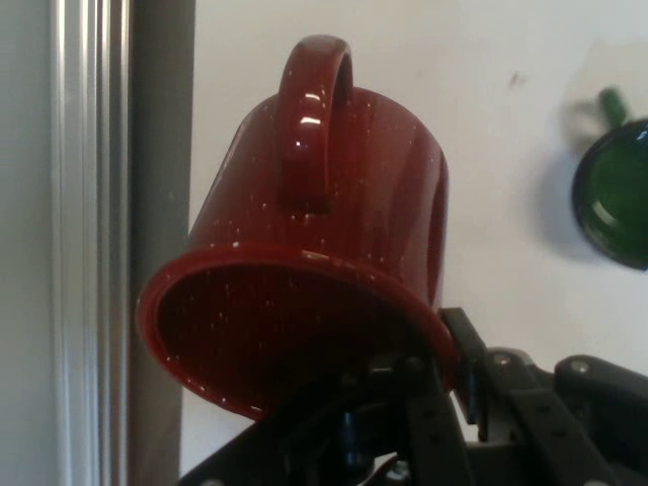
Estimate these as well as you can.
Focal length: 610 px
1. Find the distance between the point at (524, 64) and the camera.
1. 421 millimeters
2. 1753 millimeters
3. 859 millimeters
1. 421 millimeters
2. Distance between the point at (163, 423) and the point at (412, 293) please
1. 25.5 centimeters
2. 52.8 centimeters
2. 52.8 centimeters
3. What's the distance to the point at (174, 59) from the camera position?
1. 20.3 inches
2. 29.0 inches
1. 20.3 inches
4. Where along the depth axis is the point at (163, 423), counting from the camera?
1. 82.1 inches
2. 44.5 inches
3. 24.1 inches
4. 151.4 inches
3. 24.1 inches
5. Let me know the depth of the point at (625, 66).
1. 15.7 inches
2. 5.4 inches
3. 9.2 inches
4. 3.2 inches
1. 15.7 inches
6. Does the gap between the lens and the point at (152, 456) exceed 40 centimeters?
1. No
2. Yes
2. Yes
